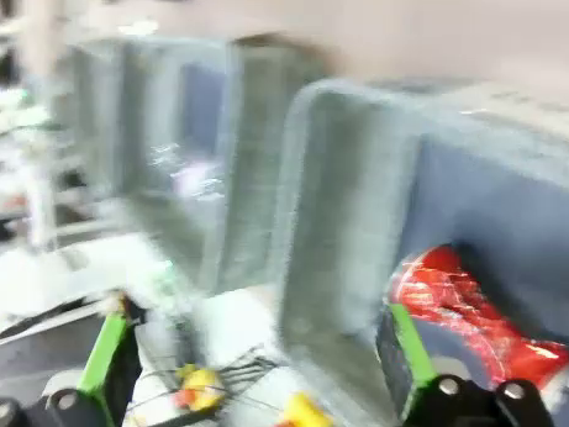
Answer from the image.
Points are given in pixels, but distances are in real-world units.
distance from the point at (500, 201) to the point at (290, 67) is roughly 18.5 centimetres
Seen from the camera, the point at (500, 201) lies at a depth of 26.0 centimetres.
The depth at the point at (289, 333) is 34.8 centimetres.
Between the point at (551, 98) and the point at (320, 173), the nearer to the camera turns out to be the point at (551, 98).
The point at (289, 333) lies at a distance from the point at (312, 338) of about 2.5 centimetres.
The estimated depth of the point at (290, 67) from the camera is 33.6 centimetres.
